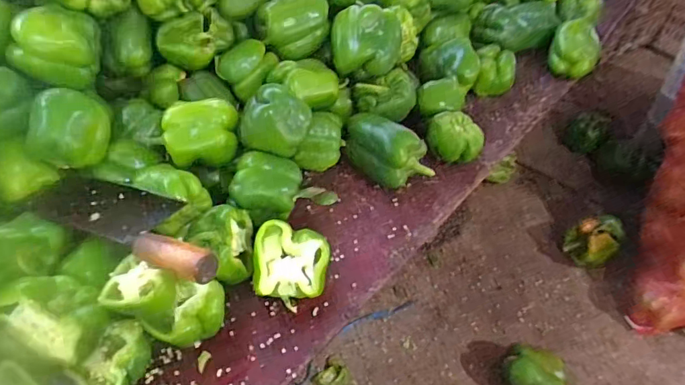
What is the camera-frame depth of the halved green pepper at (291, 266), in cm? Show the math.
Opposite edges: (290, 225), (290, 311)
True size across the line of sight ≈ 10.2 cm
Size in the image = 311 - 225 = 86 px
Focal length ≈ 490 px
Depth = focal length * true size / size in the image = 490 * 10.2 / 86 = 58.1 cm
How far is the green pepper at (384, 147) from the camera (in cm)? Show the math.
Opposite edges: (346, 125), (435, 174)
True size across the line of sight ≈ 14.8 cm
Size in the image = sqrt((435 - 346)^2 + (174 - 125)^2) = 102 px
Depth = focal length * true size / size in the image = 490 * 14.8 / 102 = 71.1 cm
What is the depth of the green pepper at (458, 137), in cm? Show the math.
Opposite edges: (425, 138), (485, 137)
True size across the line of sight ≈ 9.1 cm
Size in the image = sqrt((485 - 425)^2 + (138 - 137)^2) = 60 px
Depth = focal length * true size / size in the image = 490 * 9.1 / 60 = 74.3 cm
